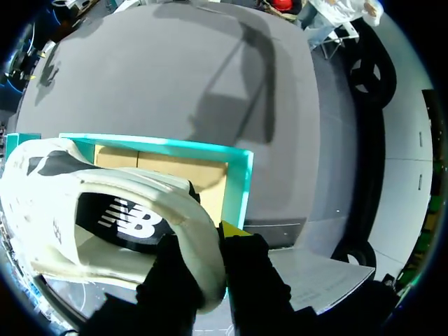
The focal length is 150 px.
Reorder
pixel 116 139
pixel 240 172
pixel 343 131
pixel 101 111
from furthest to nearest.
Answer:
pixel 343 131
pixel 101 111
pixel 240 172
pixel 116 139

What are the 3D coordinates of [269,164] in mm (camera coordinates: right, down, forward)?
(129, -5, 358)

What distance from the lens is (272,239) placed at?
37.2 centimetres

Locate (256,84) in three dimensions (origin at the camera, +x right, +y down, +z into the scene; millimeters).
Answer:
(101, -219, 343)

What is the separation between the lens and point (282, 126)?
357 mm

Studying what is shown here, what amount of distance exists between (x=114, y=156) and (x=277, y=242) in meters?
0.51

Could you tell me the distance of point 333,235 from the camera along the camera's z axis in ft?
4.36

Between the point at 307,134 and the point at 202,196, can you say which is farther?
the point at 307,134

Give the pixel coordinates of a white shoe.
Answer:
(105,203)

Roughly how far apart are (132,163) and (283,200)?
0.40 meters

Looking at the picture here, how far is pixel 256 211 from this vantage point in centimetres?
36.1

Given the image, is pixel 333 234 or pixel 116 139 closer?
pixel 116 139

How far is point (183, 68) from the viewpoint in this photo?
0.32 m

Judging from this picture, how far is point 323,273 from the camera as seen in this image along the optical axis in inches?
6.26

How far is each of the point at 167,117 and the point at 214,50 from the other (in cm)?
23.8

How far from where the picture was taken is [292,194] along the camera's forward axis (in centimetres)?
37.2

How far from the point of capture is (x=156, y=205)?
0.07m

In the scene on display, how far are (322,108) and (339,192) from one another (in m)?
0.99
